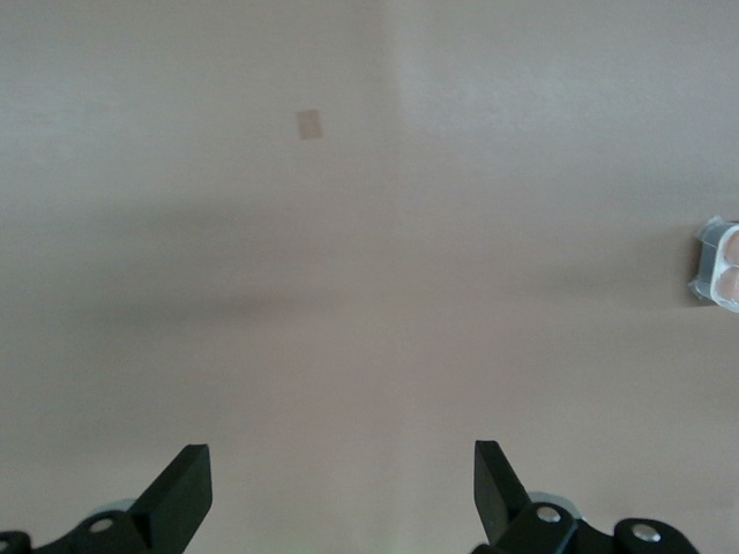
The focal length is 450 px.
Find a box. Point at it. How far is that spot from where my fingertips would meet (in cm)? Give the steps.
Where the fingertips would meet: at (345, 451), depth ~ 16.4 cm
Box: at (706, 264), depth ~ 54.9 cm
Forward = object depth - fingertip depth = 54.9 - 16.4 = 38.5 cm
Right of the fingertips ~ 42.3 cm
Down from the fingertips ~ -8.4 cm
Distance = sqrt(forward**2 + right**2 + down**2) = sqrt(38.5**2 + 42.3**2 + (-8.4)**2) = 57.8 cm
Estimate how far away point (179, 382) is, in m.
0.569
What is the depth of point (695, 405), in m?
0.624
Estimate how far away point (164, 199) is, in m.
0.501
